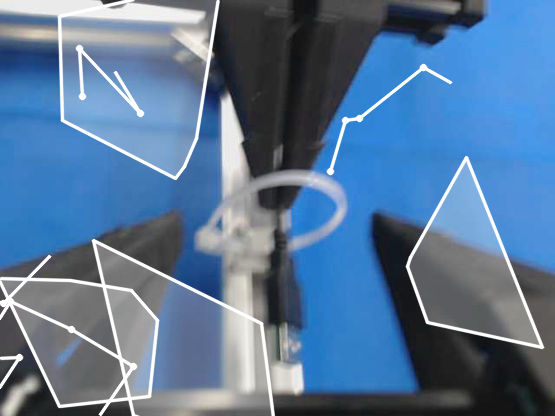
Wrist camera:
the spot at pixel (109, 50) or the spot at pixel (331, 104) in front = spot at pixel (331, 104)
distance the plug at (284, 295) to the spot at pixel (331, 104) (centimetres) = 6.4
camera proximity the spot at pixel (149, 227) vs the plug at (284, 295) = spot at pixel (149, 227)
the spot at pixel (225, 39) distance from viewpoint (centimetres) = 16.4
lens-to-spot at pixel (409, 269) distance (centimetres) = 12.6
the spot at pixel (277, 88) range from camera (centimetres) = 17.3
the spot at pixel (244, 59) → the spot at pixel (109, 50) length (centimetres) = 18.6
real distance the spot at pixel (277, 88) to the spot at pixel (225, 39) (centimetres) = 2.2
